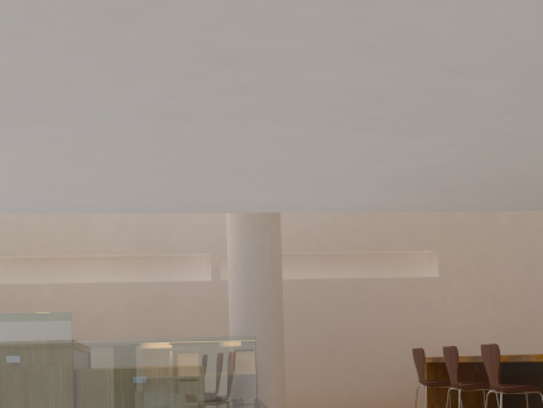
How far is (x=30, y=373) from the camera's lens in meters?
6.50

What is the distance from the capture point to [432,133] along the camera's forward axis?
1.20m

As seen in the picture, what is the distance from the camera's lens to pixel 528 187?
1.61 m

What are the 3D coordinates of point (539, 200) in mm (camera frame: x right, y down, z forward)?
(421, -6, 1744)

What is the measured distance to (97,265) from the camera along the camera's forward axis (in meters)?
10.6

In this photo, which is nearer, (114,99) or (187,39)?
(187,39)

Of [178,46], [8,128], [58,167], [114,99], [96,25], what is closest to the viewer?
[96,25]

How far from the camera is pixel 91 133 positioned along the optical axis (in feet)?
3.84

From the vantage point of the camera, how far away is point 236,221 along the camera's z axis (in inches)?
344

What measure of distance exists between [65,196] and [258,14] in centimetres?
86

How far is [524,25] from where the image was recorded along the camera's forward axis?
0.82 m

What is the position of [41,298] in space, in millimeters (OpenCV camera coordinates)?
(-2090, 866, 10270)

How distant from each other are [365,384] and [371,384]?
0.20 feet

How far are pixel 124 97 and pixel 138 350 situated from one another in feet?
18.8

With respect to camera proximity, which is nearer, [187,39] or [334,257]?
[187,39]

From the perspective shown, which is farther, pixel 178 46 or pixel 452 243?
pixel 452 243

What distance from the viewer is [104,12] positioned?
776 mm

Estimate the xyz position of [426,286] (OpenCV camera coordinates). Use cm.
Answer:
(150, 79, 1074)

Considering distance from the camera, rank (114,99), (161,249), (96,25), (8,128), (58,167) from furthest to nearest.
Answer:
(161,249) → (58,167) → (8,128) → (114,99) → (96,25)

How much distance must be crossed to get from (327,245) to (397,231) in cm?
70

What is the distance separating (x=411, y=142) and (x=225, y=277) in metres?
9.52

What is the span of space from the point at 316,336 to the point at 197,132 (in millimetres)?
9467

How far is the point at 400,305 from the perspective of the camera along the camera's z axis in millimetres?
10681
